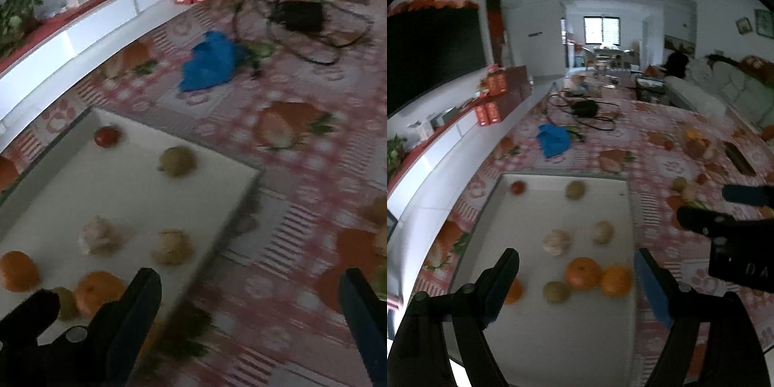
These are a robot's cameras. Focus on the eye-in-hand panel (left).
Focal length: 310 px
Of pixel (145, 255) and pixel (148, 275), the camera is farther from pixel (145, 255).
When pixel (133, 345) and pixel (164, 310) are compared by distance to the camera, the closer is pixel (133, 345).
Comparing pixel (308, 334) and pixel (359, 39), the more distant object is pixel (359, 39).
